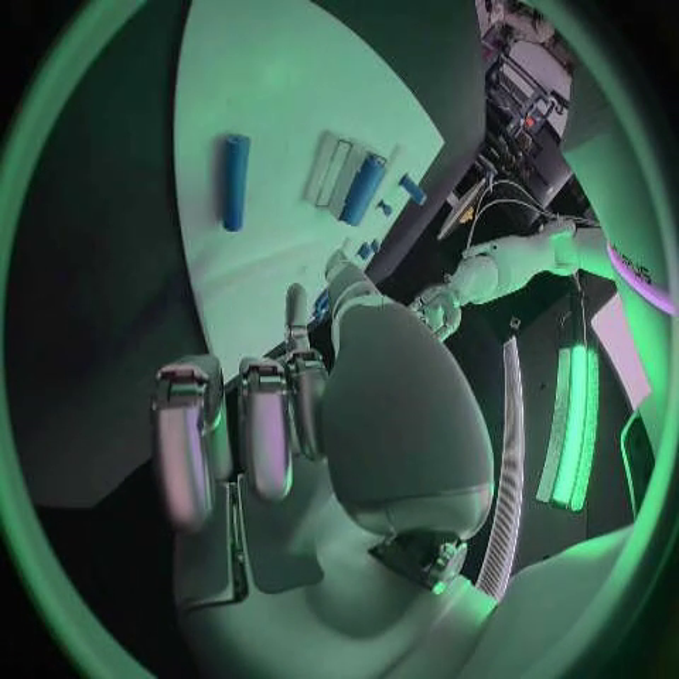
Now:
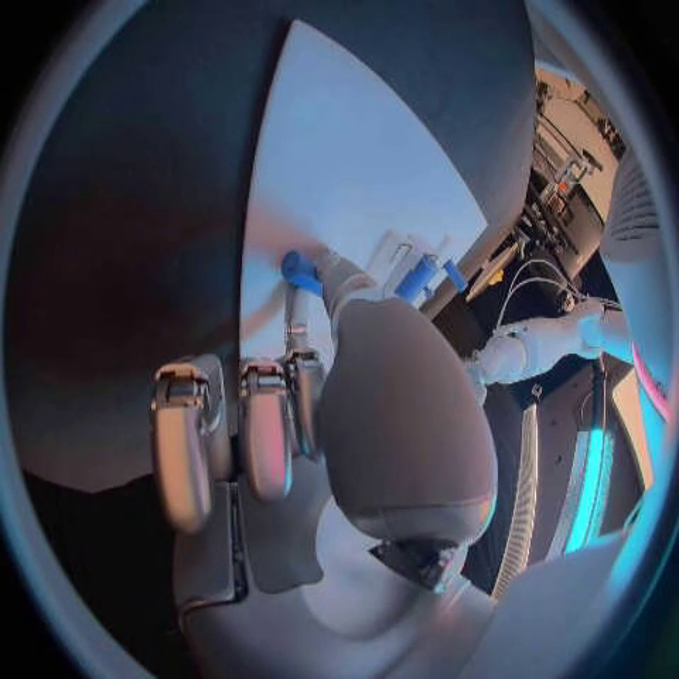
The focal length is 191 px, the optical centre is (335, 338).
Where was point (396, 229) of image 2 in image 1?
[334, 129]
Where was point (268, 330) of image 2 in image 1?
[214, 251]
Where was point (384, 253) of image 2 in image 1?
[324, 156]
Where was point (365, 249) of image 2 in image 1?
[303, 152]
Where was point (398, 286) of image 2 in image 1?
[347, 193]
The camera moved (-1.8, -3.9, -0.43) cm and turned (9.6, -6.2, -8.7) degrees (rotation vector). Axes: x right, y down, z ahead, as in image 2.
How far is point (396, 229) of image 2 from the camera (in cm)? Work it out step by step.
Same point in image 1: (334, 129)
Lens distortion: too large to triangulate
Depth ≈ 14.4 cm
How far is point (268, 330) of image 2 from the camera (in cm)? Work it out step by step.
Same point in image 1: (214, 251)
Lens distortion: too large to triangulate
Depth ≈ 14.7 cm
